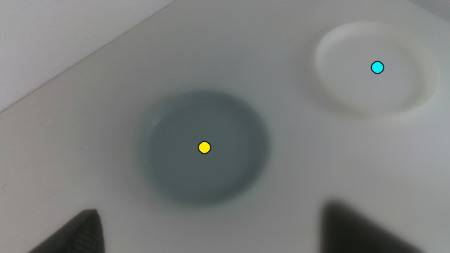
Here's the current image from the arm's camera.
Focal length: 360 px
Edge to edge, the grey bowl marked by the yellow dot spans 192 mm.
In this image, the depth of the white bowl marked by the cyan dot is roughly 590 mm.
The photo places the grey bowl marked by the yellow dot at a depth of 528 mm.
